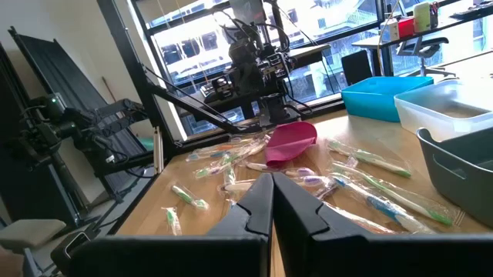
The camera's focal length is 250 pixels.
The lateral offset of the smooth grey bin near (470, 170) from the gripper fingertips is 202 mm right.
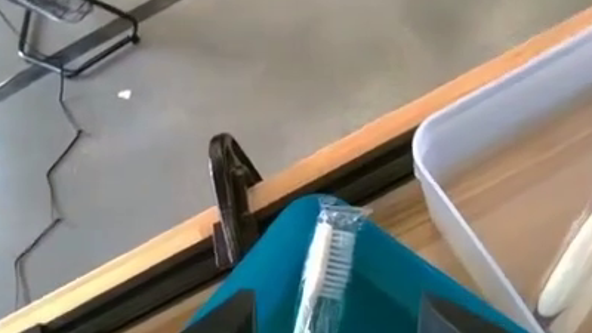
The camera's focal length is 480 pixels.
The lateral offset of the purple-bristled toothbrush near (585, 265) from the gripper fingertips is 117 mm right.
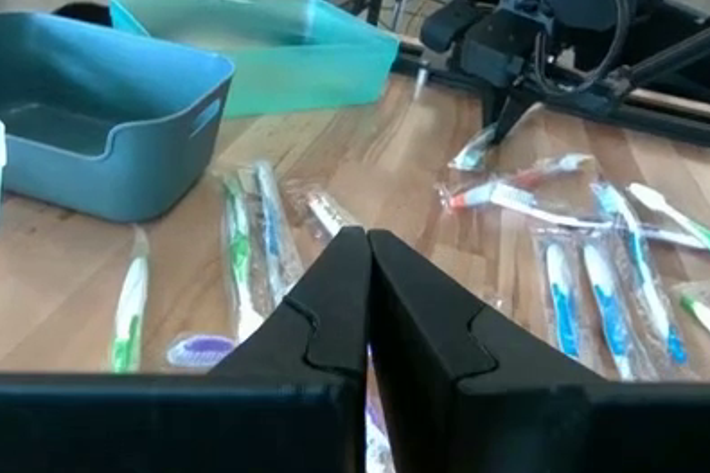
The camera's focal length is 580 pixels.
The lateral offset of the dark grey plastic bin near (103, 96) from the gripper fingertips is 180 mm left.
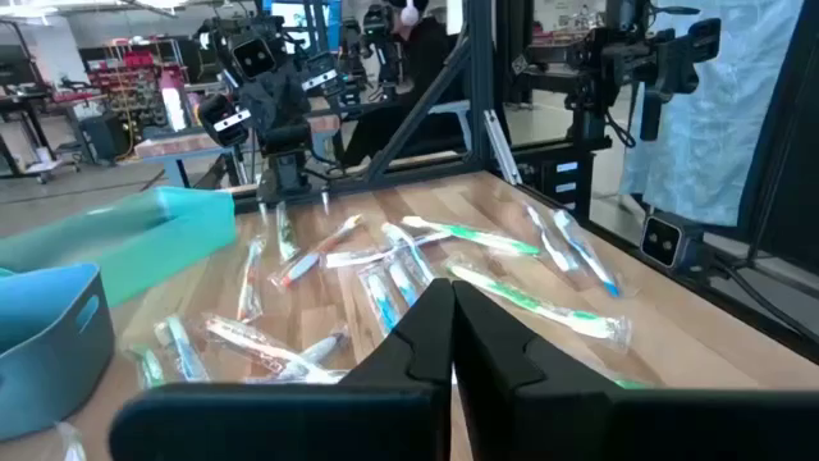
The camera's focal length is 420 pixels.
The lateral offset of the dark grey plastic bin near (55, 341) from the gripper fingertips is 275 mm left.
